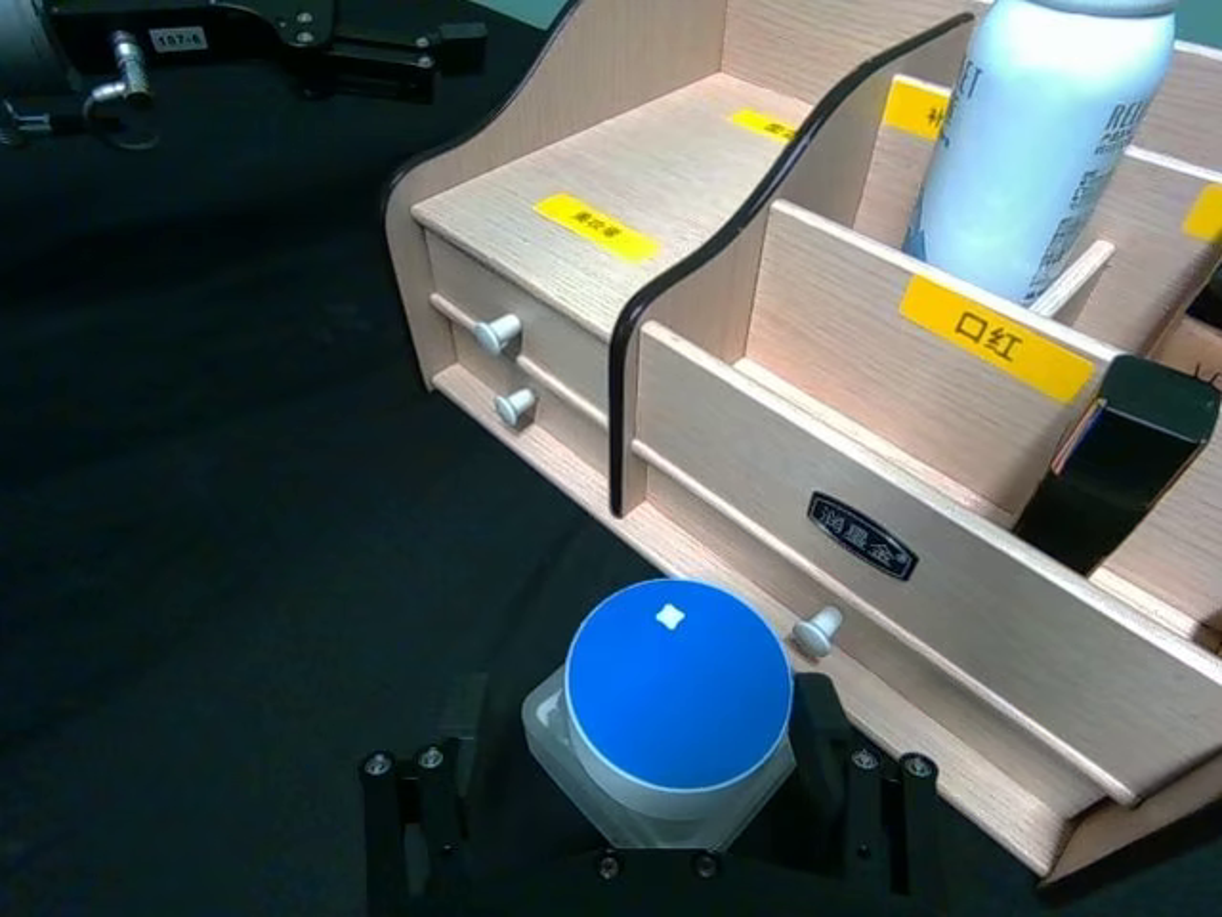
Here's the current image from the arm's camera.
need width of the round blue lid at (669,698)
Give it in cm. 5.2 cm.
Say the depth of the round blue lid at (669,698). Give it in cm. 17.3 cm.
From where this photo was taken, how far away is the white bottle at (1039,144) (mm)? 177 mm.
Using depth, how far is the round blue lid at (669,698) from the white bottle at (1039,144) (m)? 0.157 m.
